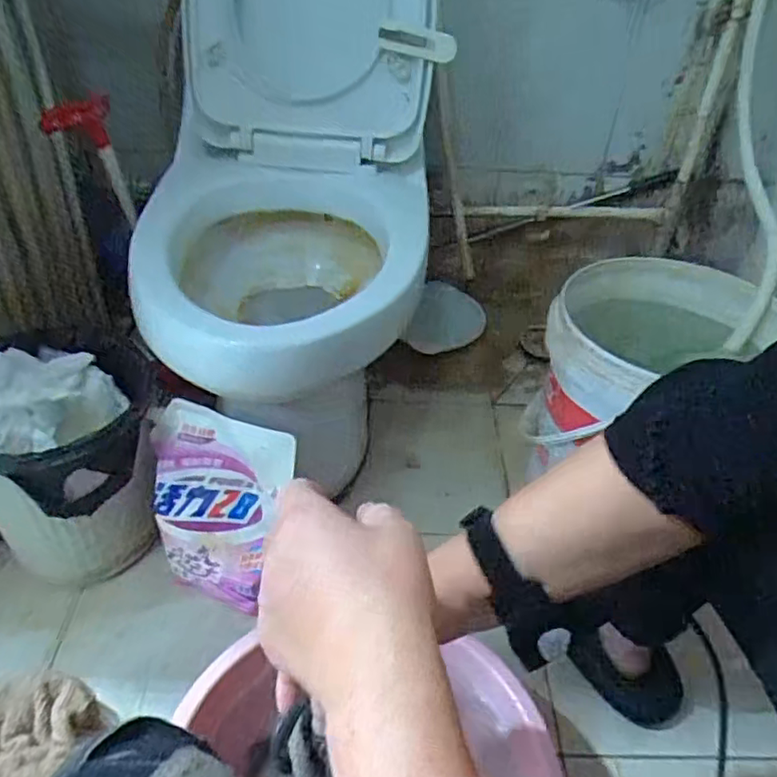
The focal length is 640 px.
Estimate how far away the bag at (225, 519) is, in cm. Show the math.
Edge pixels: (225, 415), (225, 602)
Real size ~ 23.0 cm
Apparent size = 602 - 415 = 187 px
Distance = focal length * real size / apparent size = 640 * 23.0 / 187 = 78.7 cm
